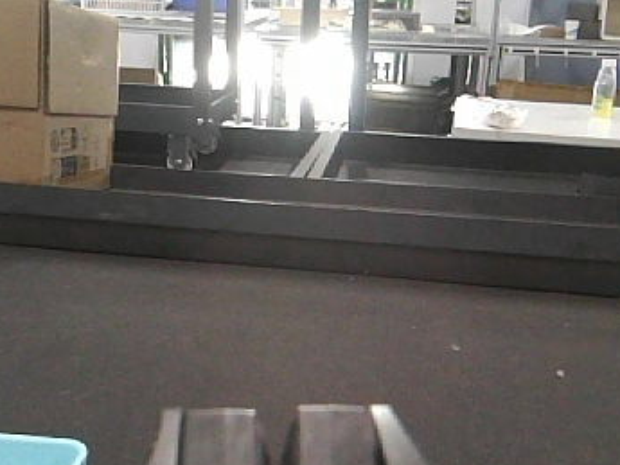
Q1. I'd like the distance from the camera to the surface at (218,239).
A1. 1020 mm

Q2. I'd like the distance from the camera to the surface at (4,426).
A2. 663 mm

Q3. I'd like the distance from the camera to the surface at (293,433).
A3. 109 mm

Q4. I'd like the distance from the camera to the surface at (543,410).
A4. 729 mm

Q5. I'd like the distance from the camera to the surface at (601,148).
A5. 1861 mm

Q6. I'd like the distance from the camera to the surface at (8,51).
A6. 1015 mm

